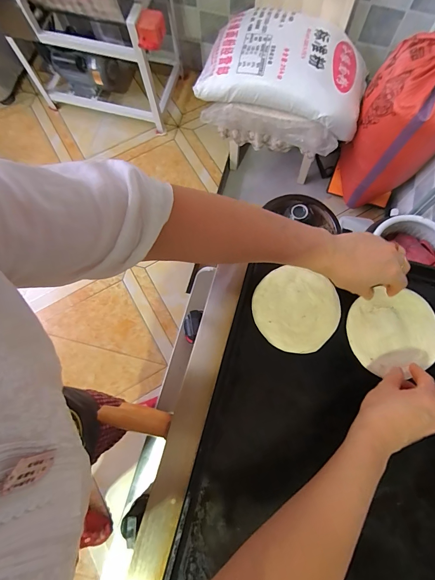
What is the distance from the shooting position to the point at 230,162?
5.180 feet

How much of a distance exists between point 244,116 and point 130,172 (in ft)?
3.742

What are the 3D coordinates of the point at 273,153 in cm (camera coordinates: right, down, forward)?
(29.8, -70.9, 161.6)

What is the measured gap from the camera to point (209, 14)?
1.418 metres

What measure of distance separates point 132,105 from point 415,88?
1241 millimetres

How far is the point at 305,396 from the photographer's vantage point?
1.416 ft

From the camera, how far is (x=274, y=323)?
1.446 ft

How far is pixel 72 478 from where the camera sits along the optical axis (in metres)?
0.287

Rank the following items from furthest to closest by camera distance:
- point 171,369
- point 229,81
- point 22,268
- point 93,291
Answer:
point 93,291 > point 229,81 > point 171,369 > point 22,268

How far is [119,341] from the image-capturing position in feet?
4.360

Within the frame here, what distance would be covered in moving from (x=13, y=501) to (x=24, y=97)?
194.1cm

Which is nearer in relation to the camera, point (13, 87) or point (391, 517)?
point (391, 517)

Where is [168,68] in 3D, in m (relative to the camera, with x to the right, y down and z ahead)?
(-0.253, -1.178, 1.697)

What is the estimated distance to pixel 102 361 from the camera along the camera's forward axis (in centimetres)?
131.1

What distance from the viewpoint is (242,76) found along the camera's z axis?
115.4 centimetres

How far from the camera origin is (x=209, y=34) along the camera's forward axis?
1.510 m

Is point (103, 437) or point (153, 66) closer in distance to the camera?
point (103, 437)

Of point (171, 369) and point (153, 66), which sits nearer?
point (171, 369)

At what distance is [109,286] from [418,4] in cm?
167.4

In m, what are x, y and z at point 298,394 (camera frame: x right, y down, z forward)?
(0.119, 0.153, 0.434)

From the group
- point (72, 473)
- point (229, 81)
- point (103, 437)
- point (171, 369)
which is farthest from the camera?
point (229, 81)

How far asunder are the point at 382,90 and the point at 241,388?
3.880ft
